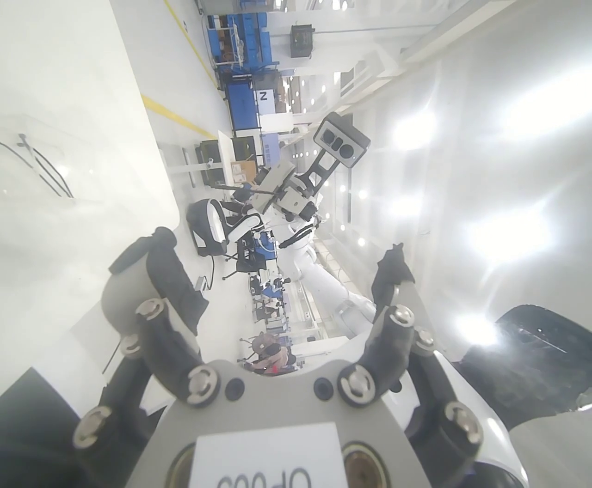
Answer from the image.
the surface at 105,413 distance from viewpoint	58 millimeters.
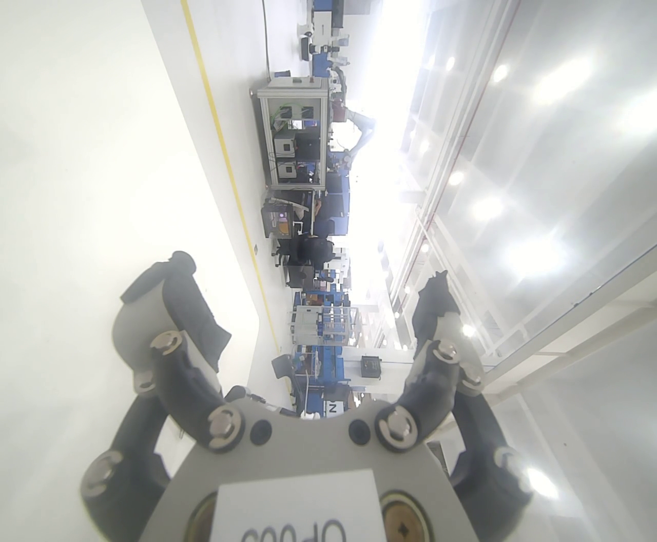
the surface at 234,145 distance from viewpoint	2283 millimeters.
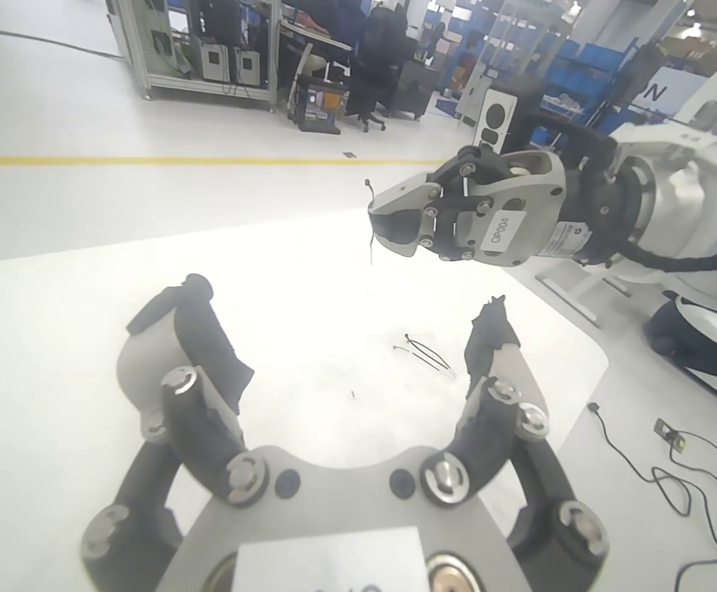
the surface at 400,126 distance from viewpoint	3813 millimeters.
